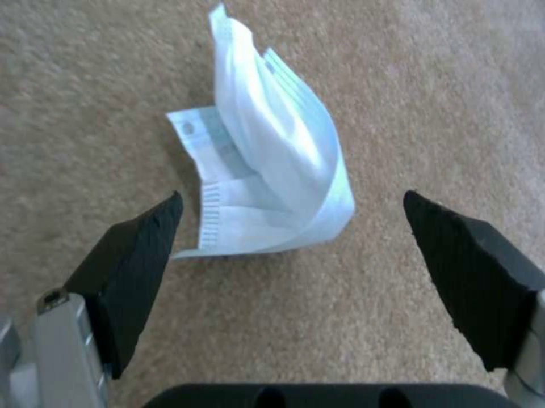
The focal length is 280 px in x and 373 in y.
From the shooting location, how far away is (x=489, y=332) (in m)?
0.081
